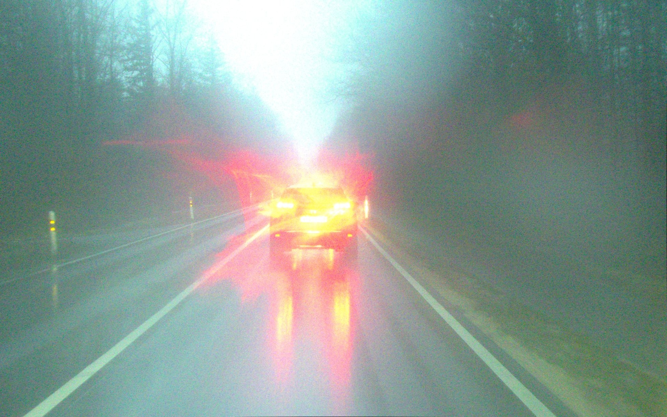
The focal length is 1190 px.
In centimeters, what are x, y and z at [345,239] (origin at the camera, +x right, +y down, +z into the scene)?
(27, 66, 2248)

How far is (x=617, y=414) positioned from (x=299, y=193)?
14440mm

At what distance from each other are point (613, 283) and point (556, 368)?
438 inches

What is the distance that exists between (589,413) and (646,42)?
22603 millimetres

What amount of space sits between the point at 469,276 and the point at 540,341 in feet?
28.5

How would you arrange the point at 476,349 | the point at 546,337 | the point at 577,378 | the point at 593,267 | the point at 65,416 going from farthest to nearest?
1. the point at 593,267
2. the point at 546,337
3. the point at 476,349
4. the point at 577,378
5. the point at 65,416

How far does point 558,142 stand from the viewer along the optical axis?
39.9 meters

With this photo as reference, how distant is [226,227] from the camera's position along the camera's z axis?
73.6 ft

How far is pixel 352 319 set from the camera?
2247cm

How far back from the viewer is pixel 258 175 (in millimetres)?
22353

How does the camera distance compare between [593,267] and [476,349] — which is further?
[593,267]

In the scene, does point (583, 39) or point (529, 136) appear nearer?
point (583, 39)

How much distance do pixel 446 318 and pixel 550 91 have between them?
2708 centimetres

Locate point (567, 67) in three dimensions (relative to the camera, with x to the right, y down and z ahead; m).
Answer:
(7.51, -4.33, 37.92)

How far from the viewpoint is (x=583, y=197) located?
3789 centimetres

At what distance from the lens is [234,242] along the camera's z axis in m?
22.4

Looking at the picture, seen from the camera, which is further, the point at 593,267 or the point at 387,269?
the point at 593,267

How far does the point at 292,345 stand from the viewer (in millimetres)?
22298

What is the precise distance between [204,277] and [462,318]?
575 centimetres

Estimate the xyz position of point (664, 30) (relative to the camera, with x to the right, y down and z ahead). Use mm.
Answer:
(8090, -4205, 28932)

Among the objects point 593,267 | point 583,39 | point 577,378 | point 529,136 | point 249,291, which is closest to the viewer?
point 577,378

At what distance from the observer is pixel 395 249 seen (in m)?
22.5

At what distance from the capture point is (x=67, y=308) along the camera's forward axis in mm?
27336
